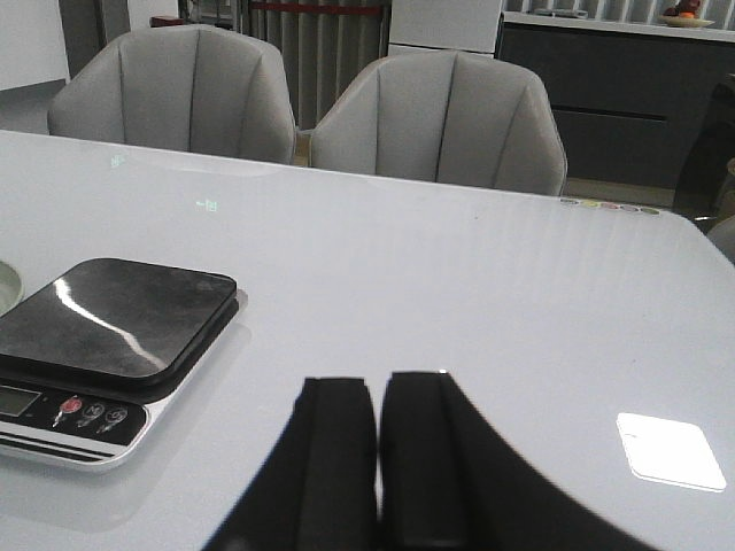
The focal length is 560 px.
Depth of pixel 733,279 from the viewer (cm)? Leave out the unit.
62.9
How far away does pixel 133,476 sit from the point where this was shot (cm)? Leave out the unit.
32.8
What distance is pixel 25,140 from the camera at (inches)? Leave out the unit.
36.1
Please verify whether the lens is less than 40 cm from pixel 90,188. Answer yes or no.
no
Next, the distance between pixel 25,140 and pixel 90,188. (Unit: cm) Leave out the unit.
27.1
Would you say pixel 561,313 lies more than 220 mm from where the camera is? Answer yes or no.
yes
